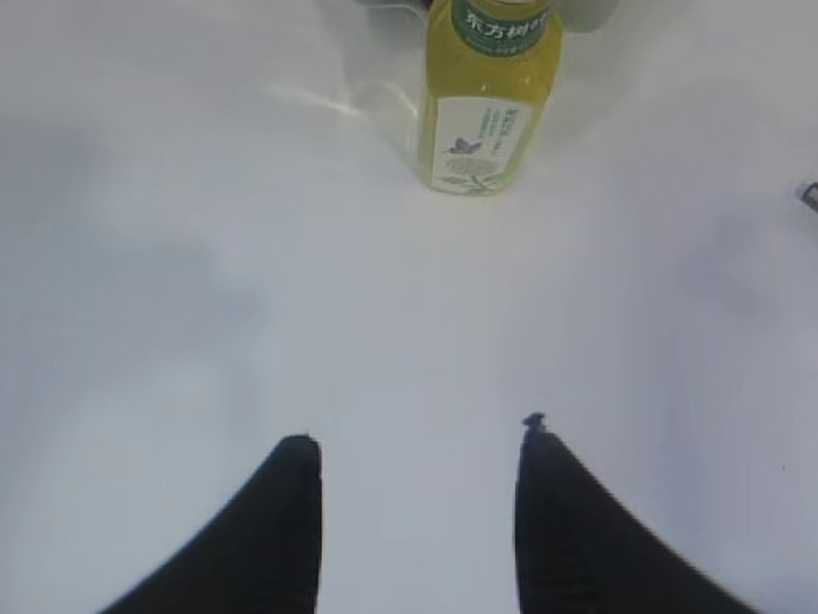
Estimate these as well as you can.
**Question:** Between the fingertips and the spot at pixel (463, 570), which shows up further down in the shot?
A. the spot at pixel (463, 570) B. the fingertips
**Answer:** A. the spot at pixel (463, 570)

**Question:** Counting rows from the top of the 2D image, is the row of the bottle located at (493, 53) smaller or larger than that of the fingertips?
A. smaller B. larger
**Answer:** A. smaller

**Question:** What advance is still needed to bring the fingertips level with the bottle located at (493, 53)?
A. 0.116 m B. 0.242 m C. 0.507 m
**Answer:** B. 0.242 m

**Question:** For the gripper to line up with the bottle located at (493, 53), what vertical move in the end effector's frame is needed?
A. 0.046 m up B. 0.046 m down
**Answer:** A. 0.046 m up

